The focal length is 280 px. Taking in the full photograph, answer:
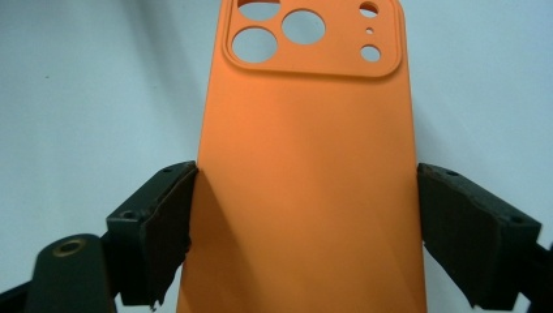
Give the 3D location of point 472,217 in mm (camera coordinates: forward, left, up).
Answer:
(63, -44, -14)

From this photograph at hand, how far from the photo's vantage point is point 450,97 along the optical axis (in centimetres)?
18.6

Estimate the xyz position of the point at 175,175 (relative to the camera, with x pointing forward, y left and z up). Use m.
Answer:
(0.078, 0.028, -0.005)

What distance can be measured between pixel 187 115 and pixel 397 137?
0.140 meters

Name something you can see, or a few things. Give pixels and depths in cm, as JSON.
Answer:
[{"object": "case", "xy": [307, 131], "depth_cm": 8.8}]

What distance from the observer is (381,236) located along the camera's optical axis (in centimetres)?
7.9

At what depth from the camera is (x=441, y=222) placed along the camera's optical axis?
7.4 centimetres

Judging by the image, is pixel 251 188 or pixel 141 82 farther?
pixel 141 82

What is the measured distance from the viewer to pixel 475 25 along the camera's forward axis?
0.675ft

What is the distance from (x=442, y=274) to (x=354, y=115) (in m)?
0.115

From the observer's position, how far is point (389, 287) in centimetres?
7.6

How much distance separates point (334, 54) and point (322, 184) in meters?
0.044

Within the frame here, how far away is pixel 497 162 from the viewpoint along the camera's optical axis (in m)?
0.170

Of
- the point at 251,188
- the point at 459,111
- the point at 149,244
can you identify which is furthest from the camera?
the point at 459,111

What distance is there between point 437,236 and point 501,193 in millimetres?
124

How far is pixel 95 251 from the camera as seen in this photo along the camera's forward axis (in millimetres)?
53

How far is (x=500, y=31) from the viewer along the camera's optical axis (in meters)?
0.203

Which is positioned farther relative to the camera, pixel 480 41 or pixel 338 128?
pixel 480 41
